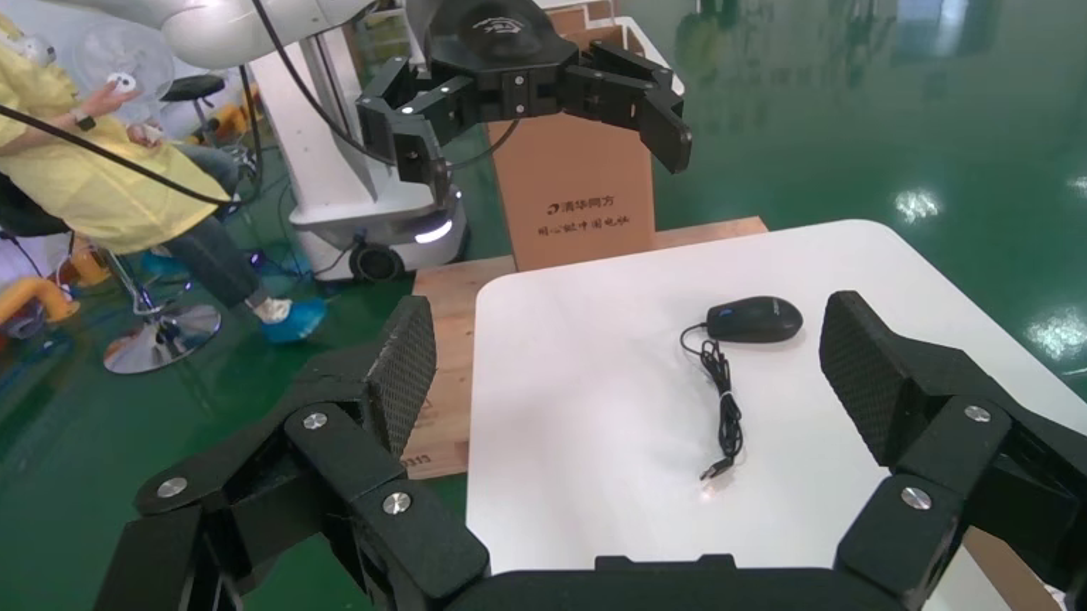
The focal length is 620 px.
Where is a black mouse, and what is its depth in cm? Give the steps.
Location: (755, 316)
Edge pixels: (706, 319), (803, 319)
Span in pixels = 803 − 706 = 97 px
Physical span ≈ 10.3 cm
Distance from the camera = focal length × physical span / span in pixels = 620 × 10.3 / 97 = 65.8 cm
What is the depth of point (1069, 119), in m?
2.52
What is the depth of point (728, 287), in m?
0.76
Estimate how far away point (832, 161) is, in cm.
235.6
